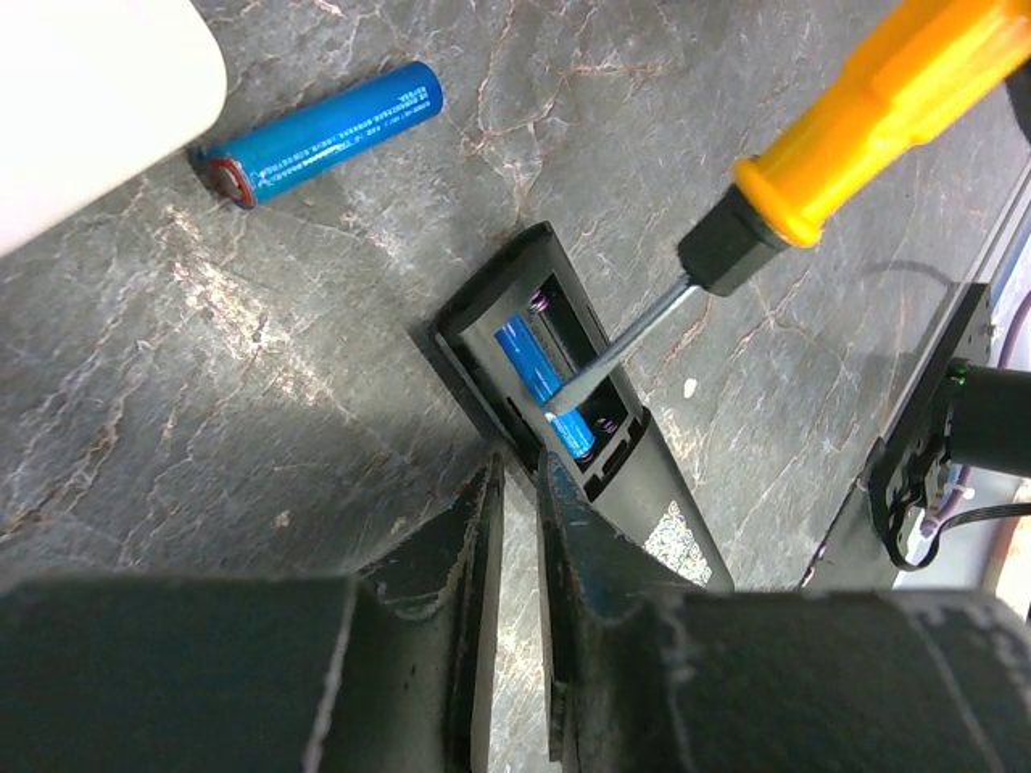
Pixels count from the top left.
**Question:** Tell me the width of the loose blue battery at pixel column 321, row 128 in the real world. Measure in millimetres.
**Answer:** 10 millimetres.

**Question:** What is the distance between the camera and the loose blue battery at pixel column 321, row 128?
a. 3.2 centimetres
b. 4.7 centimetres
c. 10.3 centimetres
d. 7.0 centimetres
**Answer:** c

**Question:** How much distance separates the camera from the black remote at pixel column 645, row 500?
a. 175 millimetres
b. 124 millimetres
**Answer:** a

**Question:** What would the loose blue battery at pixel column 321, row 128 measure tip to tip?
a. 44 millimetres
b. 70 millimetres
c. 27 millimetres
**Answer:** a

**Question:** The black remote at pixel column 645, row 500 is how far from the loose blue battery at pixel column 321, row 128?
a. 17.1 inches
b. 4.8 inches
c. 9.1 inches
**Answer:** b

